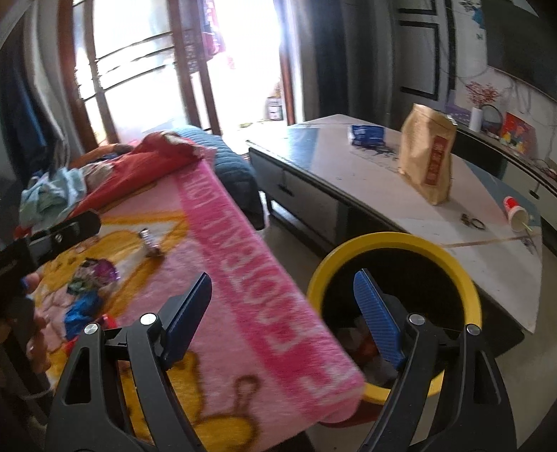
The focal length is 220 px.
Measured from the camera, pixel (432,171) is 473mm away.
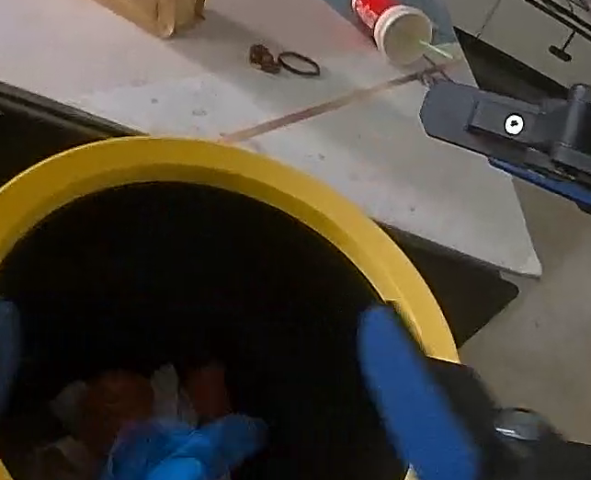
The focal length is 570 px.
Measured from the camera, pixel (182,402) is 438mm away.
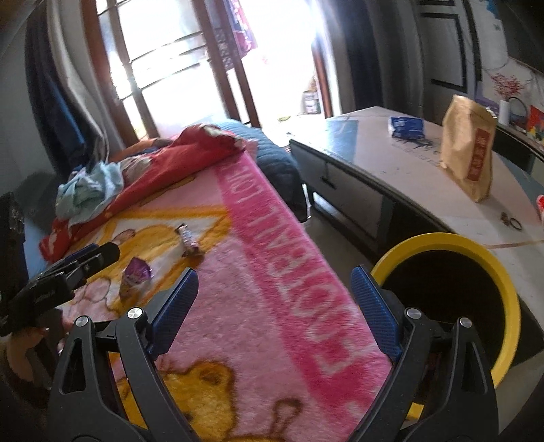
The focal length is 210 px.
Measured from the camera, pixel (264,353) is 160mm away.
